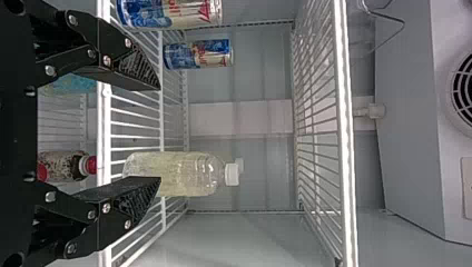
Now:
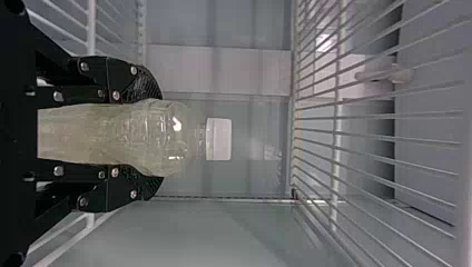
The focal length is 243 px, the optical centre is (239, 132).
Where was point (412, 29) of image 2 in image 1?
[382, 77]
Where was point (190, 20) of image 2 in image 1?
[217, 83]
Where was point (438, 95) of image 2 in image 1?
[400, 128]
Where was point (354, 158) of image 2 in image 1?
hidden
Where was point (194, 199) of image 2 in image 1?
[226, 213]
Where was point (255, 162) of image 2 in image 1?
[271, 184]
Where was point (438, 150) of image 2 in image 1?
[405, 170]
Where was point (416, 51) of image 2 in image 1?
[386, 94]
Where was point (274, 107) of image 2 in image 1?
[282, 141]
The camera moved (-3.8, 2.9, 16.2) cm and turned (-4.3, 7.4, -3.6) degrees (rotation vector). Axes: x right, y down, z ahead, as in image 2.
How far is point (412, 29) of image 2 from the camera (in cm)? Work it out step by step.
In image 1: (382, 77)
Lens distortion: small
Without the rotation = (382, 77) rotated by (4.3, -7.4, 3.6) degrees = (348, 69)
Disparity in x = 348 − 412 = -64 px
Pixels from centre = 348 − 239 = 109 px
Depth = (focal length × move right − pixels from centre × move ahead) / disparity = (243 × (-3.8) − 109 × 16.2) / (-64) = (-923.4 − 1765.8) / (-64) = -2689.2 / (-64) = 42.0 cm
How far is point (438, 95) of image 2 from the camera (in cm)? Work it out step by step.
In image 1: (400, 128)
Lens distortion: small
Without the rotation = (400, 128) rotated by (4.3, -7.4, 3.6) degrees = (359, 119)
Disparity in x = 359 − 438 = -79 px
Pixels from centre = 359 − 239 = 120 px
Depth = (focal length × move right − pixels from centre × move ahead) / disparity = (243 × (-3.8) − 120 × 16.2) / (-79) = (-923.4 − 1944) / (-79) = -2867.4 / (-79) = 36.3 cm
